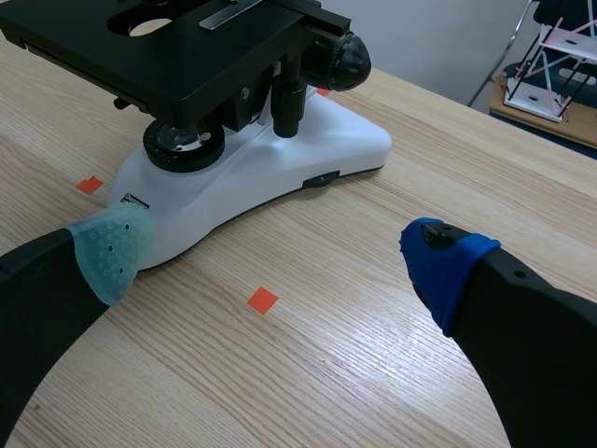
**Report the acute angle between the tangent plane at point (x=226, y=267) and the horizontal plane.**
Around 0°.

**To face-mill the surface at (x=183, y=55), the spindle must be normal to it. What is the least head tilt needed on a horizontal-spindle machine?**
Around 90°.

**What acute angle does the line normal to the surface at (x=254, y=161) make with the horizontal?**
Around 56°.

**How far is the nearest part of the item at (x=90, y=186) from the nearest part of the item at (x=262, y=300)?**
Around 195 millimeters.

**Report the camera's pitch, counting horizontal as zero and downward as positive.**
Around 55°.

